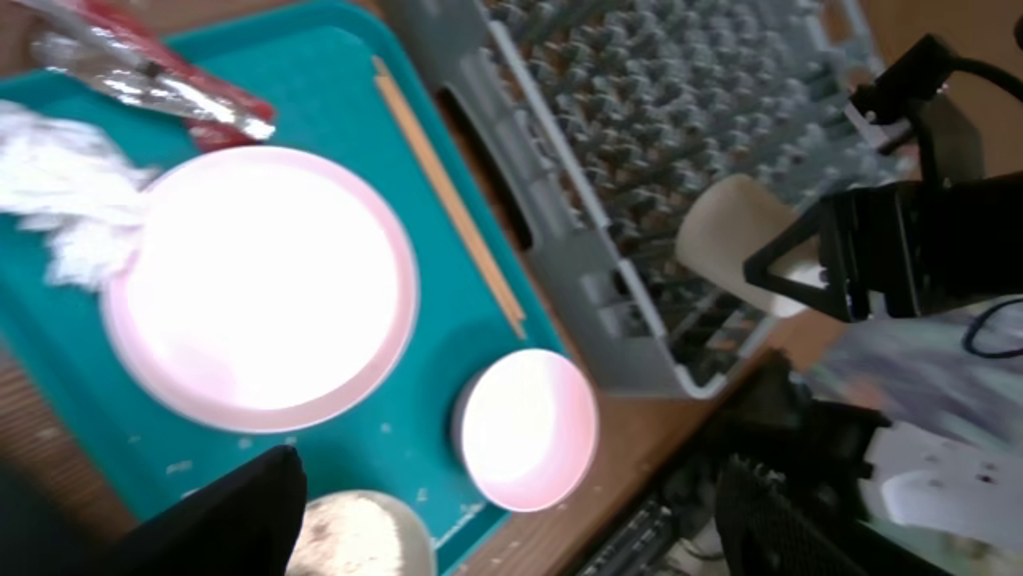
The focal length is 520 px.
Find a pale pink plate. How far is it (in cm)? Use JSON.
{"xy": [261, 303], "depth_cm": 34.8}
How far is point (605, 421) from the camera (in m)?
0.486
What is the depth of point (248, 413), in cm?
33.3
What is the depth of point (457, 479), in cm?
40.8
